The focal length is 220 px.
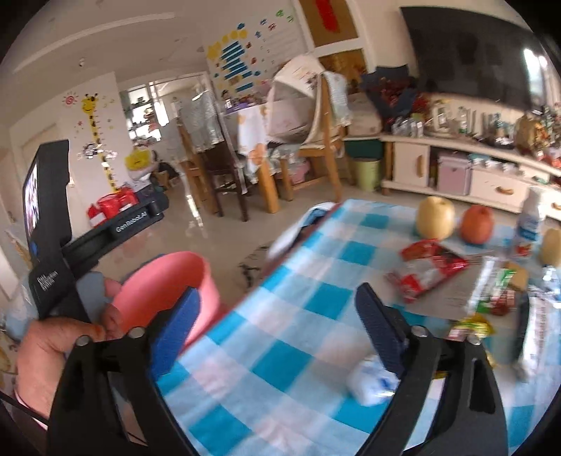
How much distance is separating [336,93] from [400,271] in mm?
1251

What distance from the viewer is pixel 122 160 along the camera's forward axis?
96.30 inches

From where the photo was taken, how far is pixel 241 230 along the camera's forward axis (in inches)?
58.33

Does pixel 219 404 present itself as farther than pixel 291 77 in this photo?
No

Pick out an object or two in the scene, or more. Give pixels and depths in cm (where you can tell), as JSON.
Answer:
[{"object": "pear", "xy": [435, 218], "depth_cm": 29.1}, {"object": "bucket", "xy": [164, 280], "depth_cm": 39.2}, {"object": "blue checked tablecloth", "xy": [315, 301], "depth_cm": 28.7}, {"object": "red wrapper", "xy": [427, 266], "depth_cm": 24.1}, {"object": "orange fruit", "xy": [477, 224]}, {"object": "small bottle", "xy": [526, 224]}]

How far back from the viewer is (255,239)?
1340mm

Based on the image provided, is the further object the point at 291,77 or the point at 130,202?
the point at 130,202

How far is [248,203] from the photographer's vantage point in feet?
6.064

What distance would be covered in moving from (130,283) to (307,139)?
1.297m

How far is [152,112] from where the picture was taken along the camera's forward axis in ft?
10.429

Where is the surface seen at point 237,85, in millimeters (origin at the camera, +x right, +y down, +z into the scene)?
(-461, -1657, 2048)

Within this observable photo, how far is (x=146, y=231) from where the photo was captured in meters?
2.007

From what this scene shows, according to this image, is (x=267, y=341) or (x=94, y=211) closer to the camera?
(x=267, y=341)

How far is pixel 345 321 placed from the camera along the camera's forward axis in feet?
0.812

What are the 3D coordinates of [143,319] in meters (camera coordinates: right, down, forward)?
(-0.264, 0.179, 0.336)

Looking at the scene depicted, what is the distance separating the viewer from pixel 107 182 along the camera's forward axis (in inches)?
91.91

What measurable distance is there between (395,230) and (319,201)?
3.973 ft

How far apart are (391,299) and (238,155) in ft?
4.166
